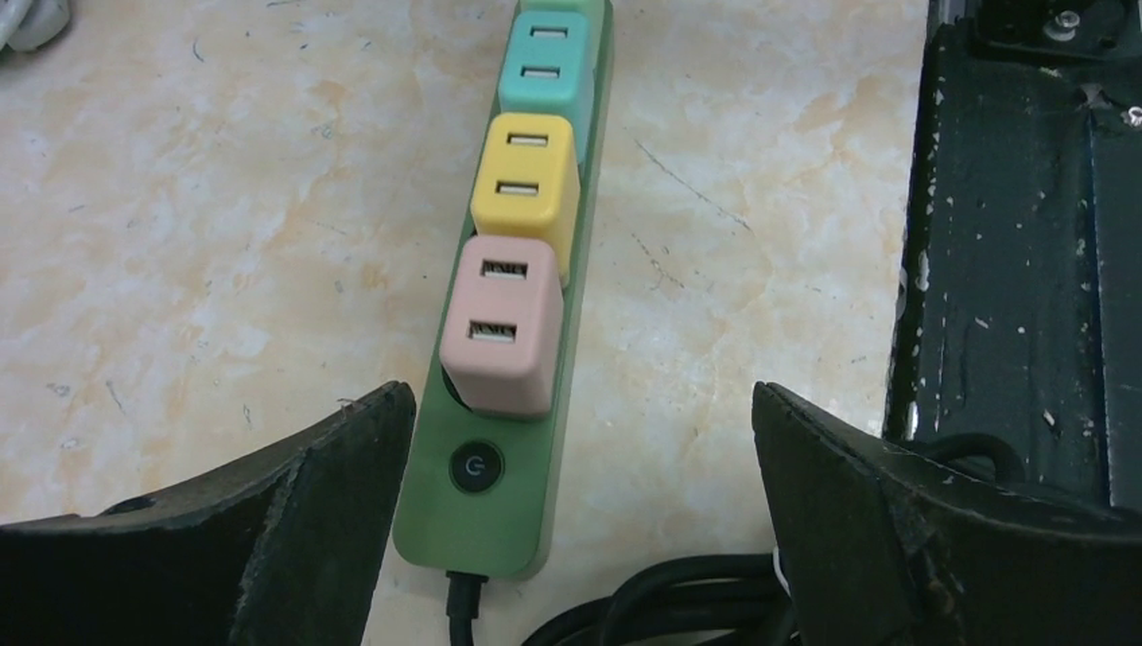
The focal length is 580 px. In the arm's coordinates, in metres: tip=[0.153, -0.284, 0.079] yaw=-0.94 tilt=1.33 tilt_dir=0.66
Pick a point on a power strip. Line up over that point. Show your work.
Power strip: at (481, 474)
Spot straight below the gripper: (598, 458)
Error right in the image ≈ -0.032 m
Error up in the image ≈ -0.012 m
Image right, in the arm's axes = (cos(yaw), sin(yaw)) = (cos(-0.94), sin(-0.94)) = (0.590, -0.808)
Image up, in the arm's axes = (-sin(yaw), cos(yaw)) = (0.808, 0.590)
Move = error right × image right + error up × image up = -0.032 × (0.590, -0.808) + (-0.012) × (0.808, 0.590) = (-0.029, 0.019) m
Target = tip + move = (0.153, -0.284) + (-0.029, 0.019) = (0.124, -0.265) m
Distance to move = √((-0.029)² + 0.019²) = 0.035 m
Lined up before the move (within 0.02 m)? 0.035 ≥ 0.02, so no
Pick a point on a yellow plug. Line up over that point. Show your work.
Yellow plug: at (525, 195)
Spot straight below the gripper: (598, 458)
Error right in the image ≈ -0.015 m
Error up in the image ≈ 0.056 m
Image right, in the arm's axes = (cos(yaw), sin(yaw)) = (cos(-0.94), sin(-0.94)) = (0.590, -0.808)
Image up, in the arm's axes = (-sin(yaw), cos(yaw)) = (0.808, 0.590)
Move = error right × image right + error up × image up = -0.015 × (0.590, -0.808) + 0.056 × (0.808, 0.590) = (0.036, 0.045) m
Target = tip + move = (0.153, -0.284) + (0.036, 0.045) = (0.189, -0.239) m
Distance to move = √(0.036² + 0.045²) = 0.058 m
Lined up before the move (within 0.02 m)? 0.058 ≥ 0.02, so no
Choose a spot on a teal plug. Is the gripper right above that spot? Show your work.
Teal plug: at (544, 77)
Spot straight below the gripper: (598, 458)
Error right in the image ≈ -0.010 m
Error up in the image ≈ 0.101 m
Image right, in the arm's axes = (cos(yaw), sin(yaw)) = (cos(-0.94), sin(-0.94)) = (0.590, -0.808)
Image up, in the arm's axes = (-sin(yaw), cos(yaw)) = (0.808, 0.590)
Move = error right × image right + error up × image up = -0.010 × (0.590, -0.808) + 0.101 × (0.808, 0.590) = (0.076, 0.068) m
Target = tip + move = (0.153, -0.284) + (0.076, 0.068) = (0.229, -0.216) m
Distance to move = √(0.076² + 0.068²) = 0.102 m
Lined up (within 0.02 m)? 0.102 ≥ 0.02, so no
